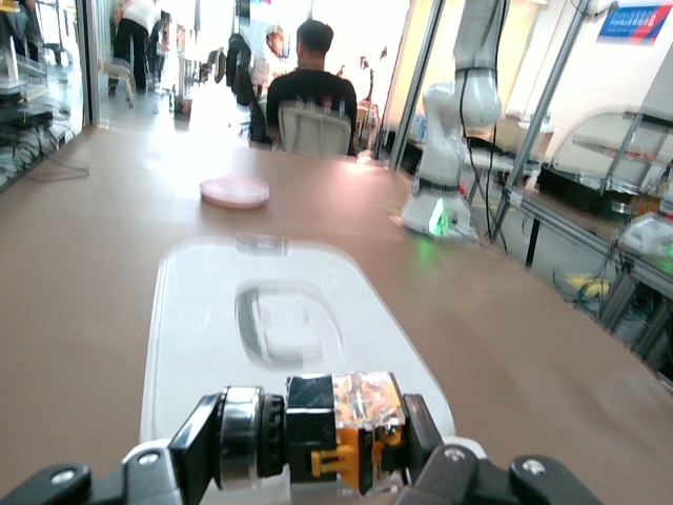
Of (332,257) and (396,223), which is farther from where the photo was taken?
(396,223)

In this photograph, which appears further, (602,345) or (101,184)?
(101,184)

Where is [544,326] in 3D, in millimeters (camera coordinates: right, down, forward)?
(408, 139, 809)

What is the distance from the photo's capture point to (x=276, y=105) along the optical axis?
2.30 m

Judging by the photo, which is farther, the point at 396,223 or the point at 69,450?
the point at 396,223

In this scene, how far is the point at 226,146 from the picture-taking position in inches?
62.73

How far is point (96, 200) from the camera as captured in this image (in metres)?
0.91

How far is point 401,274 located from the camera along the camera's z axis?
35.31 inches

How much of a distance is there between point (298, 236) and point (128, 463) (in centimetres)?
86.7

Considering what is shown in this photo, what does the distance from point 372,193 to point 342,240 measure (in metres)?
0.48

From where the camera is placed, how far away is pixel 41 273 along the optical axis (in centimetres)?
63.6

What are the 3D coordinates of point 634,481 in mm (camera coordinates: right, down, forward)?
(365, 277, 501)

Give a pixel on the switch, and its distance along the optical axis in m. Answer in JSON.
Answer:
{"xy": [343, 427], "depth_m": 0.125}

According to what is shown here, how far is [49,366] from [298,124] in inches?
78.13

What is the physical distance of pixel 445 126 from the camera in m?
1.10

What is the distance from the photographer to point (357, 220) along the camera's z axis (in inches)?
44.91

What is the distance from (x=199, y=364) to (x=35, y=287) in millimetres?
448

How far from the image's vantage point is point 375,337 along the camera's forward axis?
0.40 meters
